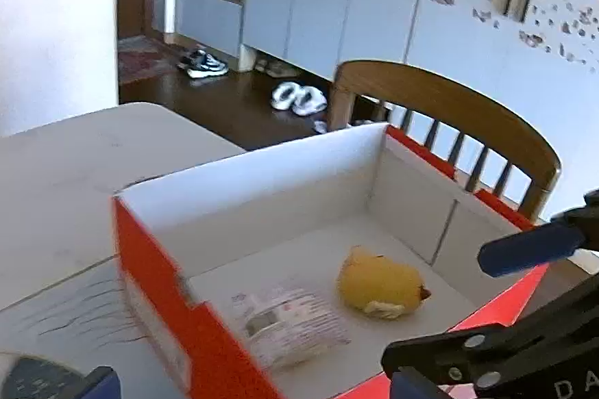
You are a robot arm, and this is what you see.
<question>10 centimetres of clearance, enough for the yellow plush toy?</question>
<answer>yes</answer>
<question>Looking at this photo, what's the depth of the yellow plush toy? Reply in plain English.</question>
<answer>From the viewpoint of this photo, the yellow plush toy is 39.5 centimetres away.</answer>
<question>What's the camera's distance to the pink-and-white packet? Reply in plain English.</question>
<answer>The z-distance from the camera to the pink-and-white packet is 35.5 centimetres.</answer>
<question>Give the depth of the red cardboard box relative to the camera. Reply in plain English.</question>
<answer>The z-distance from the camera to the red cardboard box is 27.5 centimetres.</answer>
